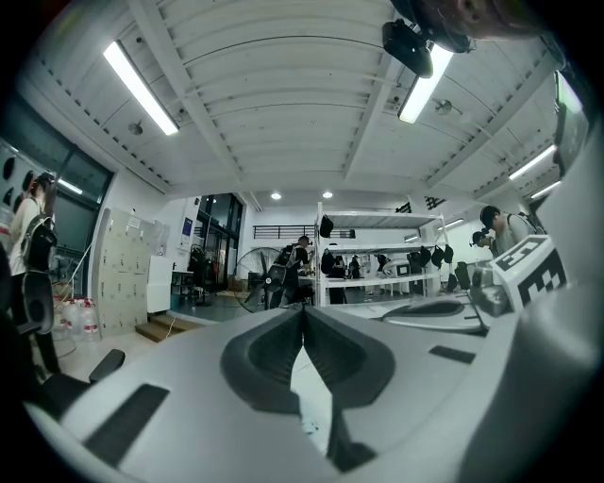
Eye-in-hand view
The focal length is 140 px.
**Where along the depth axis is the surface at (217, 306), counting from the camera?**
291.9 centimetres

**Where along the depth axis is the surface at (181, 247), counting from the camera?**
299.2 centimetres

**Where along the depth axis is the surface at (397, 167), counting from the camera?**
219.8 centimetres

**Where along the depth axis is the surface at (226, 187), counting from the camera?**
247.2 centimetres

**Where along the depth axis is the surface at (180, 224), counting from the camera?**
297.0 centimetres

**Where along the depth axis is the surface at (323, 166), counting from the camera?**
232.3 centimetres

